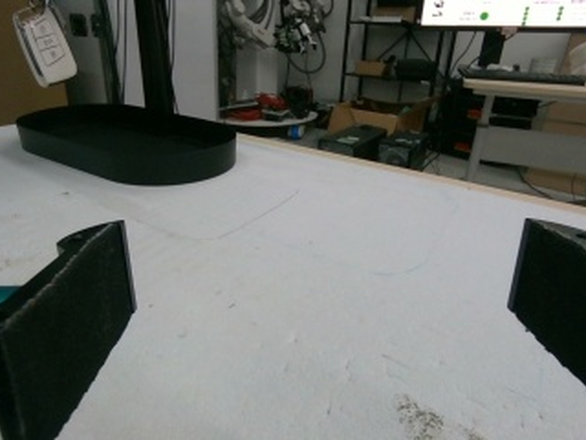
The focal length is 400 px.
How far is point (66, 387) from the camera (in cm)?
6.5
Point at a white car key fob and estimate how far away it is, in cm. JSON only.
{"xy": [37, 24], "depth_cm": 33.2}
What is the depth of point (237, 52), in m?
2.973
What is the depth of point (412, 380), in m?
0.178
